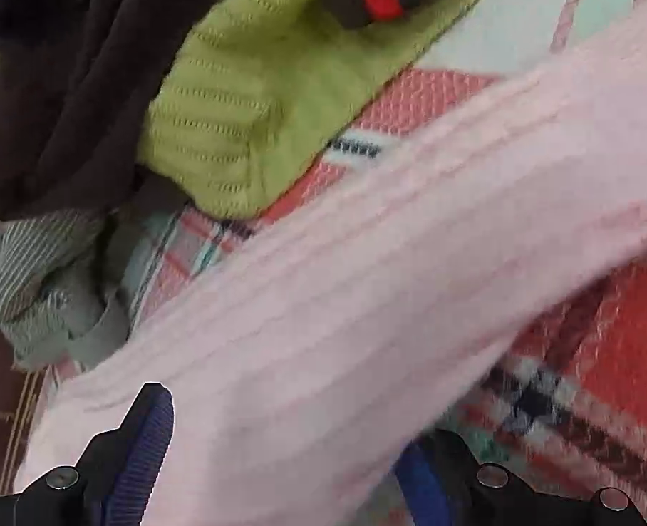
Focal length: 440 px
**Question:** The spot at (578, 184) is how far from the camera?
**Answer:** 8.9 centimeters.

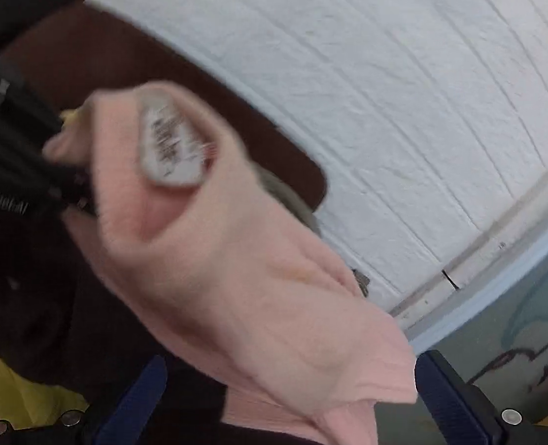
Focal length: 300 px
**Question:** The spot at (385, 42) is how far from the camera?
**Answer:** 27.5 centimeters.

